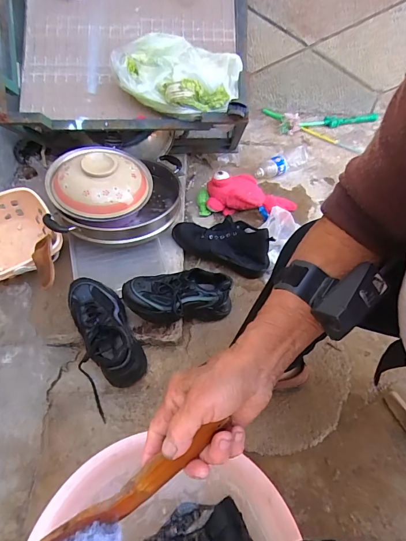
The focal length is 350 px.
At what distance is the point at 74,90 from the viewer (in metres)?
0.935

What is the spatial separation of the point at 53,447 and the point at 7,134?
2.860ft

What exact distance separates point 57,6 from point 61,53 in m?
0.114

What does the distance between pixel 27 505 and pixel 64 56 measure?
3.405 ft

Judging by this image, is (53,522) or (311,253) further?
(53,522)

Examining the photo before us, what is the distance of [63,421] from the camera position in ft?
2.187

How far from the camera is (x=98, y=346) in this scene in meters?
0.680

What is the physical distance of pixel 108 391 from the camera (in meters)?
0.703

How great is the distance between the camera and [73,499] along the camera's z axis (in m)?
0.508

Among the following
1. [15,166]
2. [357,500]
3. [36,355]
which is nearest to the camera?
[357,500]

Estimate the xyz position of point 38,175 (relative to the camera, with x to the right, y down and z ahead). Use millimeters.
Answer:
(-529, -307, 1115)

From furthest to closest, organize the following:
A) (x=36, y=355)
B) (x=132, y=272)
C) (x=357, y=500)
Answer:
(x=132, y=272), (x=36, y=355), (x=357, y=500)

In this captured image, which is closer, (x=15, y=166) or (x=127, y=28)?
(x=127, y=28)

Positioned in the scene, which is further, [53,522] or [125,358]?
[125,358]

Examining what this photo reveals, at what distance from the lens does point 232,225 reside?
93.1cm

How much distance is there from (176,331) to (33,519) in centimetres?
40.3

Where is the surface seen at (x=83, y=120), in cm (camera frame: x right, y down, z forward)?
(-30.4, -38.0, 88.2)

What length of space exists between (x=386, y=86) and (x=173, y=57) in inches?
39.33

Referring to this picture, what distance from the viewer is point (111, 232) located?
0.816 meters

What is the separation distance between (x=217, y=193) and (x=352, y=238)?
0.712 metres

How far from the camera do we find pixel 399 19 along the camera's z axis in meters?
1.241

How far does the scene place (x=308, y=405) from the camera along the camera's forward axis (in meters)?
0.687

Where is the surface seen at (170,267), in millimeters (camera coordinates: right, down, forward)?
(-85, -8, 909)
